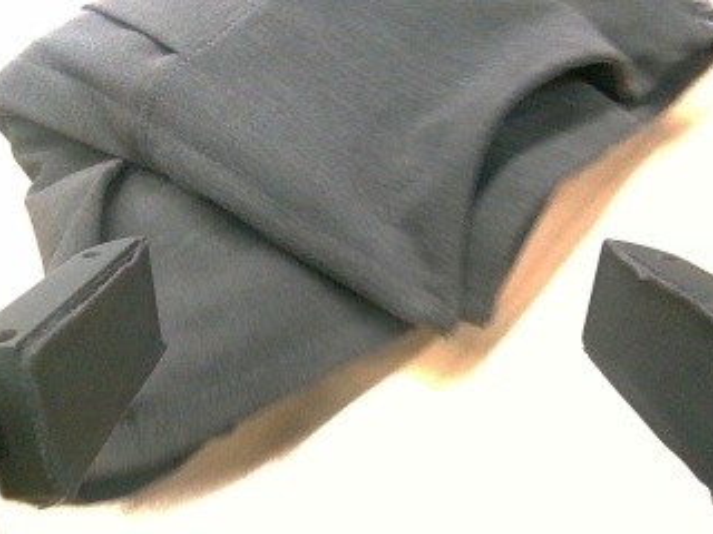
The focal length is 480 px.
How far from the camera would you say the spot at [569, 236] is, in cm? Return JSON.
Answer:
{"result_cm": 18.7}
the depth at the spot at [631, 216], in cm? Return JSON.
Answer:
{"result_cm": 19.2}
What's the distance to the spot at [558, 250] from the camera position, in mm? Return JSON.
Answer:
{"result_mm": 184}
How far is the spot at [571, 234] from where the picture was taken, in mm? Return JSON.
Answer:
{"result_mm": 188}
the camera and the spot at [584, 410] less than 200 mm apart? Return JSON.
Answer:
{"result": true}
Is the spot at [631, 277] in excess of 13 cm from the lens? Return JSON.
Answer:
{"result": false}
